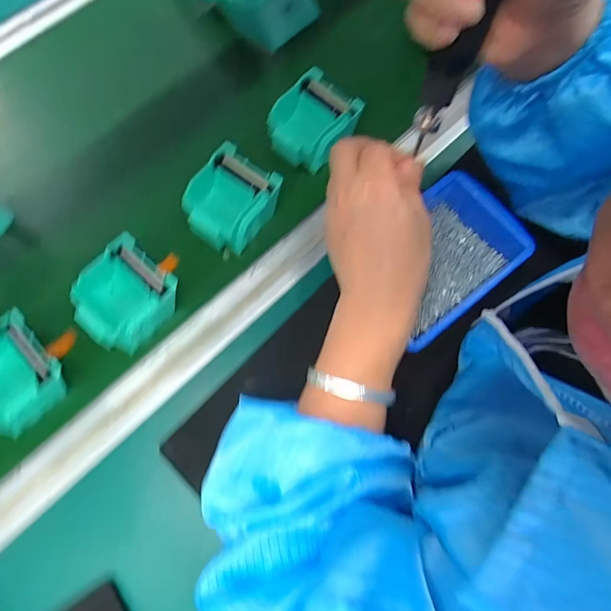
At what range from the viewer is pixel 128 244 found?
38.1cm

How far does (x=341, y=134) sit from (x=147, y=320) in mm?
262

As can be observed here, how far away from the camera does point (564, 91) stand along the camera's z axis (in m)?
0.265

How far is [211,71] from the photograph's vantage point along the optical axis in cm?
47.9

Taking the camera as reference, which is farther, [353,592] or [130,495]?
[130,495]

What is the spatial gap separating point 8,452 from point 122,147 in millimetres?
314

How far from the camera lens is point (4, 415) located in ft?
1.122

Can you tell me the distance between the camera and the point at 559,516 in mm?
140

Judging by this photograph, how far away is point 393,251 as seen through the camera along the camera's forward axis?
0.285 m

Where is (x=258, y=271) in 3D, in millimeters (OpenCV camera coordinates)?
(-45, -33, 407)

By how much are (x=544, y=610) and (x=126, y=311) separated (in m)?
0.346

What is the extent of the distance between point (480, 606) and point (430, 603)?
43mm

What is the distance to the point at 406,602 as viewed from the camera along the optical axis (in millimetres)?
166

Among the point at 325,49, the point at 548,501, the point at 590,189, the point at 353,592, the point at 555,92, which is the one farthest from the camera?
the point at 325,49

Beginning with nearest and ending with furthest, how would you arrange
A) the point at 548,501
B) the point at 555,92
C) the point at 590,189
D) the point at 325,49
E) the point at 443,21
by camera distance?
the point at 548,501
the point at 443,21
the point at 555,92
the point at 590,189
the point at 325,49

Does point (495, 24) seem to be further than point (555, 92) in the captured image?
No

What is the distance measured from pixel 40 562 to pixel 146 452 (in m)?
0.114

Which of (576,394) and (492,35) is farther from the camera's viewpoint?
(492,35)

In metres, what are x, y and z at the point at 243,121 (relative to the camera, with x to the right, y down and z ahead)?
(-0.073, -0.216, 0.495)

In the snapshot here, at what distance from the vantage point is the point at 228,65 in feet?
1.590

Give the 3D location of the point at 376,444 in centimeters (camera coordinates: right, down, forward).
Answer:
(4.5, 8.8, 26.8)

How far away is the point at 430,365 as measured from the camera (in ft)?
1.240

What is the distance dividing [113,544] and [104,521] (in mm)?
19
